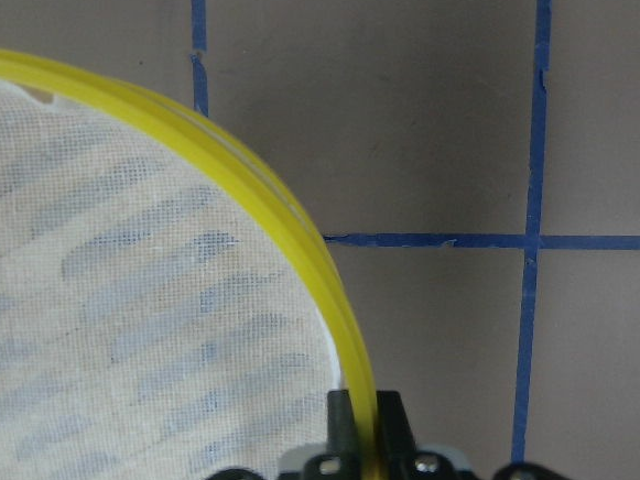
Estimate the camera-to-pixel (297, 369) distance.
17.5 cm or so.
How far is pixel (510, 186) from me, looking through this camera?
Roughly 36.2 cm from the viewpoint.
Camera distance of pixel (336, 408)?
Maybe 14.5 cm.
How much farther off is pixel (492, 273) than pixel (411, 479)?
It's 26.3 cm deeper.
